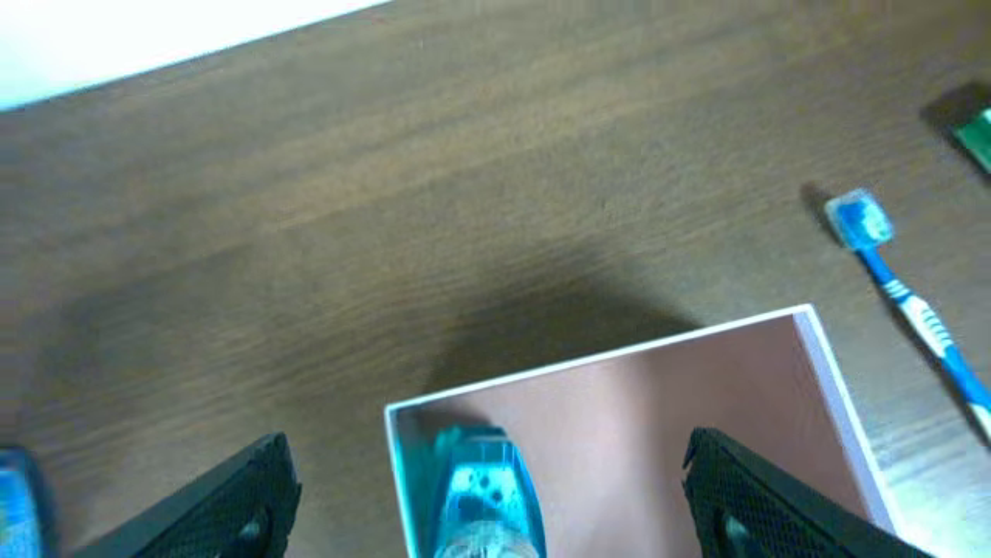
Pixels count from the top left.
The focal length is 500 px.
Are you pointing at the bottle located at [488, 447] closely enough that the miss is under 2 cm? Write 1 for yes and 0 for no.
0

What's the depth of the bottle located at [488, 447] in this frame? Report lengths in centimetres.
Approximately 17.4 cm.

